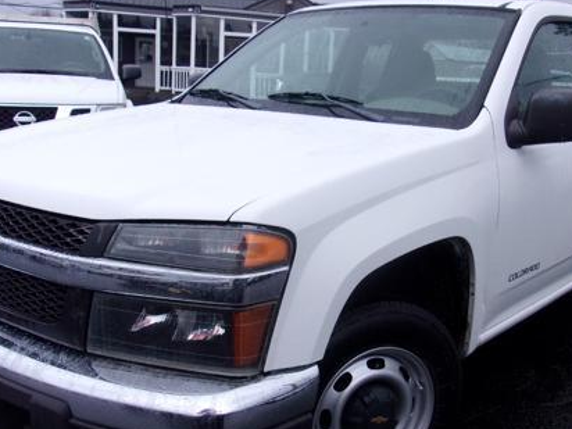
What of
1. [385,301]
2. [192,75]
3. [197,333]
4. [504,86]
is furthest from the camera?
[192,75]

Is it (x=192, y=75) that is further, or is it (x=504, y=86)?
(x=192, y=75)

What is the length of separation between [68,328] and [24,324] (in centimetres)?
21

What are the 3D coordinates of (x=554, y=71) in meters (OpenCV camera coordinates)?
(1.27, -0.67, 3.39)

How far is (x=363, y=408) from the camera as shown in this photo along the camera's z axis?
237 centimetres

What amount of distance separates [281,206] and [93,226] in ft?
1.70

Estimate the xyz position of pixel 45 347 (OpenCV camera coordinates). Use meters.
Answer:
(-0.70, 0.39, 2.13)

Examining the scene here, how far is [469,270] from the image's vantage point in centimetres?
265

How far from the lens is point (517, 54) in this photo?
2.99 metres

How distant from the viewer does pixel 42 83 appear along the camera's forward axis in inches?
267

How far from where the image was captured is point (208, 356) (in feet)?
6.36

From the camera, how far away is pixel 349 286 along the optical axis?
6.84 feet

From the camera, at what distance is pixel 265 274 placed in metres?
1.92

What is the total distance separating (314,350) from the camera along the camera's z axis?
2.01m

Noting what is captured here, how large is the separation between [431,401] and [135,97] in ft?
59.8

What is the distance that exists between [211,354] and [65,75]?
6.13 m

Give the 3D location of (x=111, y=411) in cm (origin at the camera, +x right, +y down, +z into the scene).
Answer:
(-45, 51, 188)

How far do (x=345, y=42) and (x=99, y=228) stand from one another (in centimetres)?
188

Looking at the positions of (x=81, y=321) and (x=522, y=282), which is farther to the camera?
(x=522, y=282)

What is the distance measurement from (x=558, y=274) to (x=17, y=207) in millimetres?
2452

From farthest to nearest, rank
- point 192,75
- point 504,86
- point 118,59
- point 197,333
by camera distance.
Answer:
point 118,59 > point 192,75 > point 504,86 > point 197,333

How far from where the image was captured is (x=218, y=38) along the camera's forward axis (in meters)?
27.1
